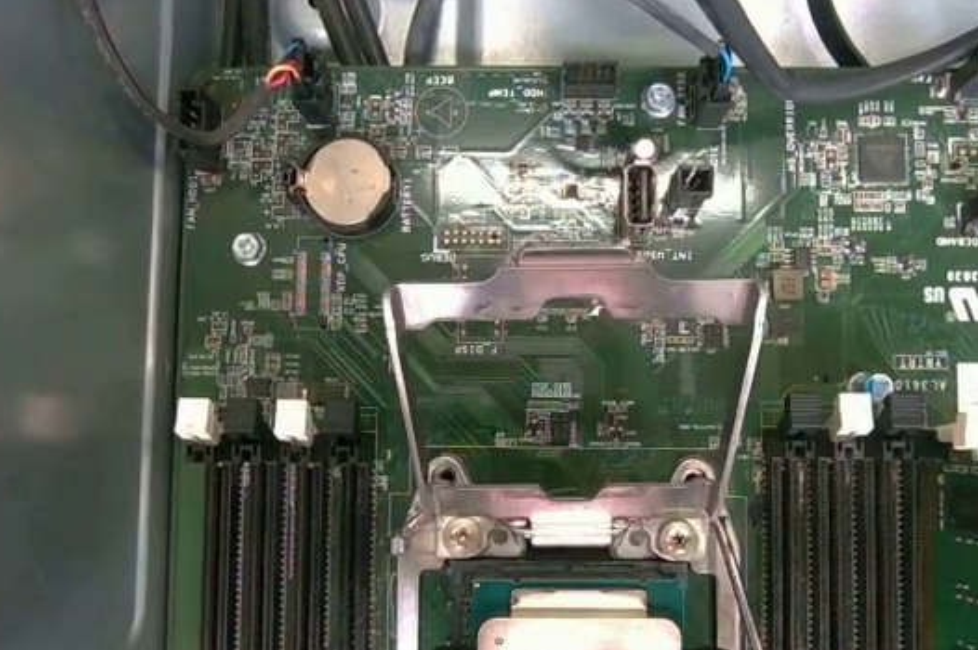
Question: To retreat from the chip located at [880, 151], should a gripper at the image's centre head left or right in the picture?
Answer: left

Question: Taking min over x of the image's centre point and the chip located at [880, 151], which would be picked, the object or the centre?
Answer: the centre

